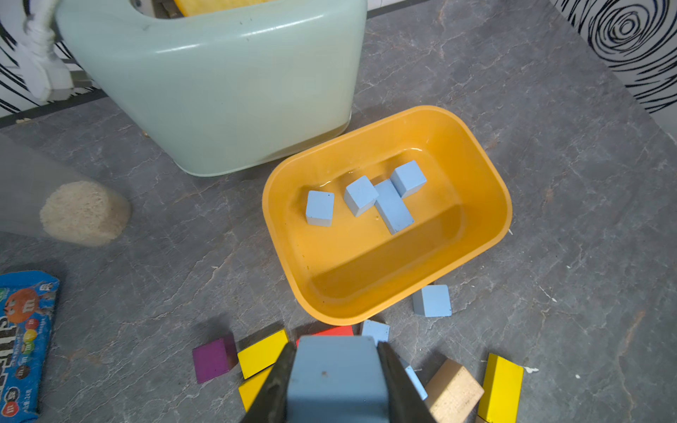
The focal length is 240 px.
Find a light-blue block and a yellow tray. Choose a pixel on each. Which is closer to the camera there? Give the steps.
Light-blue block: at (337, 377), depth ~ 7.4 cm
Yellow tray: at (494, 204), depth ~ 26.3 cm
Compare the depths: 7.4 < 26.3
Answer: light-blue block
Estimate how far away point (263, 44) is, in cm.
17.0
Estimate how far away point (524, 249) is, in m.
0.308
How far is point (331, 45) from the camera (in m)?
0.193
